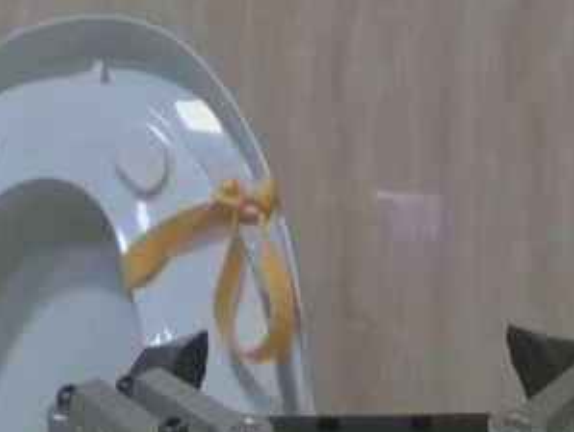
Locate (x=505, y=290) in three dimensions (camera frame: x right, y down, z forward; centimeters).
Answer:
(22.9, 5.7, 63.8)

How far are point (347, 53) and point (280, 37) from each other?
0.078 metres

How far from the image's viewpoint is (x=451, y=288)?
0.650m

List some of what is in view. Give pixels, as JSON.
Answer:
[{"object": "tie", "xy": [280, 307]}]

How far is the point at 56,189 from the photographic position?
17.07 inches

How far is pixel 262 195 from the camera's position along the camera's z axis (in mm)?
388

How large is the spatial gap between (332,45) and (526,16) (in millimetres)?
216

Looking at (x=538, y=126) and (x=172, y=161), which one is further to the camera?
(x=538, y=126)

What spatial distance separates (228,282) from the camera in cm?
37.3

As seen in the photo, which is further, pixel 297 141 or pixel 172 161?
pixel 297 141

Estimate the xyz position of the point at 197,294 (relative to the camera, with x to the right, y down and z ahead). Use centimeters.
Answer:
(-5.2, 3.4, 37.9)

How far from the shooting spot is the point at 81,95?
455mm

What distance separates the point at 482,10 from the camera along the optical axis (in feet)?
2.173

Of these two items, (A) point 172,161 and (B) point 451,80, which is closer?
(A) point 172,161

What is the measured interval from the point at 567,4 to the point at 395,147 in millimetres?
220

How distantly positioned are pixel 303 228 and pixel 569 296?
0.284 meters

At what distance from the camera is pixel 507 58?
65.4 centimetres

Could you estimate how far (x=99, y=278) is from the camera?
0.456 meters
